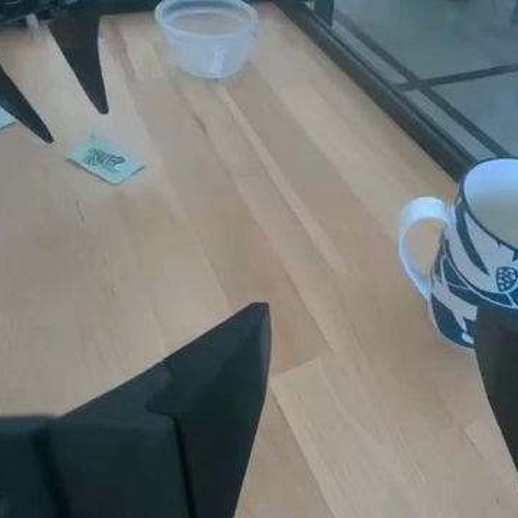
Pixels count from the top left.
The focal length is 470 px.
| the mug from gripper fingertips (inches) | 6.2 |
